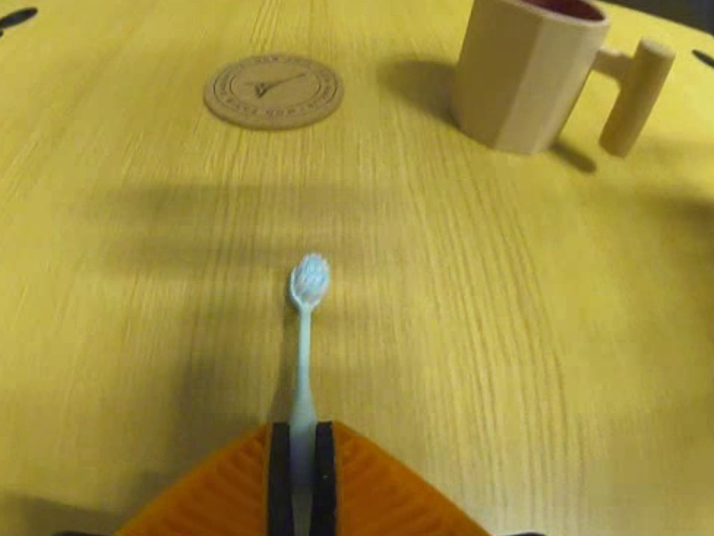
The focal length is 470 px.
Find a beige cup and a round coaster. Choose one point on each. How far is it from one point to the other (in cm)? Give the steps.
Beige cup: pixel (533, 50), depth ≈ 20.8 cm
Round coaster: pixel (272, 91), depth ≈ 30.1 cm
Gap across the image ≈ 14.0 cm
Depth gap = 30.1 − 20.8 = 9.3 cm
Total distance = √(gap across the image² + depth gap²) = √(14.0² + 9.3²) = 16.8 cm
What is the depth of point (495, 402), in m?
0.17
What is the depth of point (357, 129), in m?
0.28
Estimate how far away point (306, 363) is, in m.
0.17
